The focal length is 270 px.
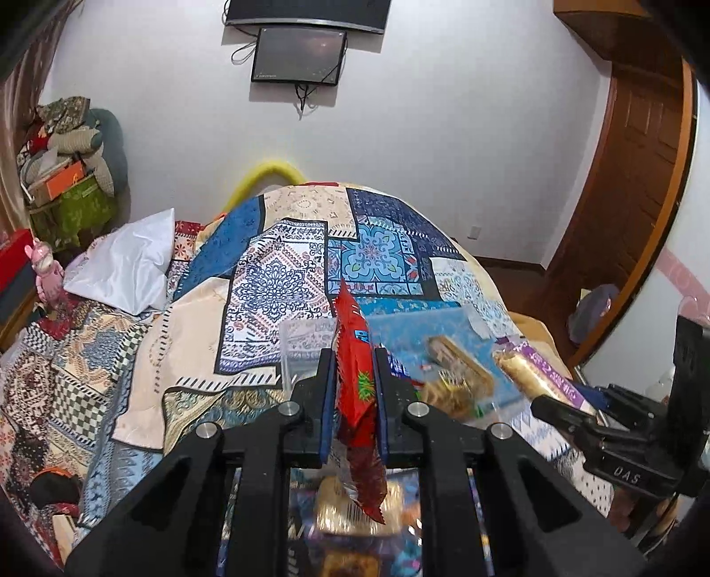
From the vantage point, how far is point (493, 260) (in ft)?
6.124

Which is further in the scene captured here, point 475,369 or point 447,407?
point 475,369

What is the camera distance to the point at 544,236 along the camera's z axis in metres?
1.791

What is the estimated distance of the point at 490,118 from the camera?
1.182 metres

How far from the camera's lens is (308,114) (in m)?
1.097

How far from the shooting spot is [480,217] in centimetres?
161.3

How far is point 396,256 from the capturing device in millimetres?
560

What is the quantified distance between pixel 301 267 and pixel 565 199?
213.1cm

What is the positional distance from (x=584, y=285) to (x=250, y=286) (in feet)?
6.959

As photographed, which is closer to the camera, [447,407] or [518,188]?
[447,407]

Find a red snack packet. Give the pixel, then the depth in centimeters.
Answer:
[355,377], 9.5 centimeters

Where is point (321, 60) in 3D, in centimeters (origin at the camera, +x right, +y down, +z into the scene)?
(-14.9, -97.7, 87.0)

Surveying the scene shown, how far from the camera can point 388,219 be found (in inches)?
24.25

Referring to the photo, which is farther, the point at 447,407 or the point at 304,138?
the point at 304,138

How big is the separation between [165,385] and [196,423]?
7.9cm

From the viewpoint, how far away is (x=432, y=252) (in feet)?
1.974

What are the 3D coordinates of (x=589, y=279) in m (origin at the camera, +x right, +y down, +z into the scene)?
(1.688, -0.051, 1.433)

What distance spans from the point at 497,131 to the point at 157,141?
6.120ft
